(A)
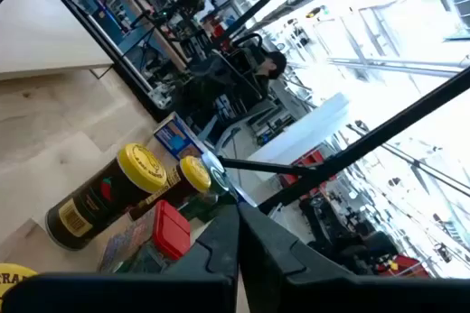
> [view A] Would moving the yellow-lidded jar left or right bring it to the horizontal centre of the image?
right
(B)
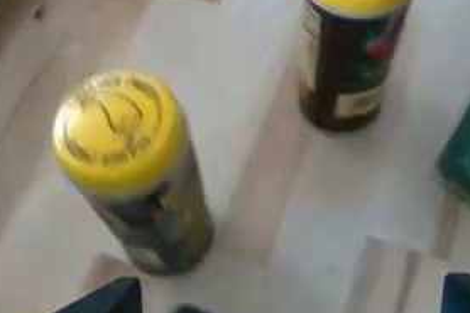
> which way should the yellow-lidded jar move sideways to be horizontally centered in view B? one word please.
right
